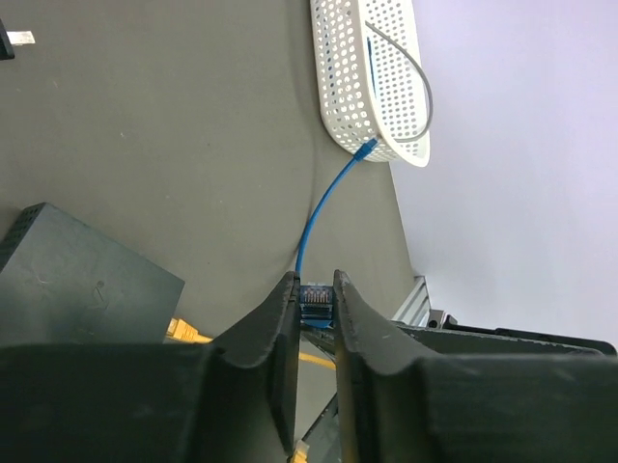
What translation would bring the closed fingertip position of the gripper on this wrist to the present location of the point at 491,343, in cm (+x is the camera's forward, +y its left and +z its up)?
(1.0, -7.5, -2.8)

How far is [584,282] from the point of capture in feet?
2.006

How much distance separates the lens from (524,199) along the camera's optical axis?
24.96 inches

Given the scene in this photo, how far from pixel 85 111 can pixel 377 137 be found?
33.1cm

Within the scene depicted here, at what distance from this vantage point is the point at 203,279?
0.305 metres

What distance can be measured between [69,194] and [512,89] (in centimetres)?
64.3

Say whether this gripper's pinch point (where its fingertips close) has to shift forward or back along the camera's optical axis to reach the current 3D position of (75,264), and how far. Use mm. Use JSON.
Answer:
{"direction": "forward", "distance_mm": 51}

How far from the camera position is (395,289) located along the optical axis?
64.7cm

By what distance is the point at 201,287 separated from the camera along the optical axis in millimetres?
302

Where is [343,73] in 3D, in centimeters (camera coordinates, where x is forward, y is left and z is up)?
(46.2, -3.6, 19.5)

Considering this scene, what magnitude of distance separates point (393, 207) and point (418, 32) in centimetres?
31.2

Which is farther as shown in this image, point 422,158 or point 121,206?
point 422,158

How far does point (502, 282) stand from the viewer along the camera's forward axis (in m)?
0.684

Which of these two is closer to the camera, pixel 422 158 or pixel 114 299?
pixel 114 299

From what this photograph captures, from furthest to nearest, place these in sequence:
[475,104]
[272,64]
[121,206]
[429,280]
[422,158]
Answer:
[429,280] > [475,104] > [422,158] > [272,64] > [121,206]

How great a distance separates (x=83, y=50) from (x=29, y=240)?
13.9cm

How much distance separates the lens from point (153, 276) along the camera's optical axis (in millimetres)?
239

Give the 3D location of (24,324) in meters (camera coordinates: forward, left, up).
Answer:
(0.178, 0.138, -0.044)

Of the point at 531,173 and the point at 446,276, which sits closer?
the point at 531,173

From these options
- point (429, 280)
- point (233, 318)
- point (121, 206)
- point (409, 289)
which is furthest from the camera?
point (429, 280)

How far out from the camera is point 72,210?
22.7 centimetres

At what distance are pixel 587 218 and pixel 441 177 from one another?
23.7 cm

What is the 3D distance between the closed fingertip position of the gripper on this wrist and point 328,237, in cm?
33.3

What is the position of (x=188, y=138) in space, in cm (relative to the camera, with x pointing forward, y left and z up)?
(31.0, 10.3, 7.7)

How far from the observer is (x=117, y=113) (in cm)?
25.9

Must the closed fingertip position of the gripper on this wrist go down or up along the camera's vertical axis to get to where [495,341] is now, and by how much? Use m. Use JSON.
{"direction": "down", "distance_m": 0.028}

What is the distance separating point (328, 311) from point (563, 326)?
2.217ft
